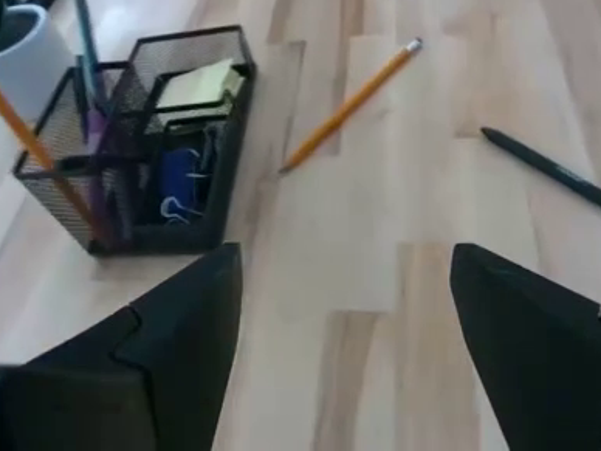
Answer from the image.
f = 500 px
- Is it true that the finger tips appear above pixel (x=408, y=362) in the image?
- Yes.
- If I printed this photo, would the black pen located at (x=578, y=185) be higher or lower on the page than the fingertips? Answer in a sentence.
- The black pen located at (x=578, y=185) is higher in the photo.
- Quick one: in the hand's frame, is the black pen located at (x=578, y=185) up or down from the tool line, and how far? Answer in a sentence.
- You'd move 6.6 cm down.
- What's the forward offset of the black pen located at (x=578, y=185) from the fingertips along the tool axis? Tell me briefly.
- About 22.4 cm, forward only.
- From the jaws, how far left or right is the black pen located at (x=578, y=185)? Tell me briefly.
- Probably 17.8 cm to the right.
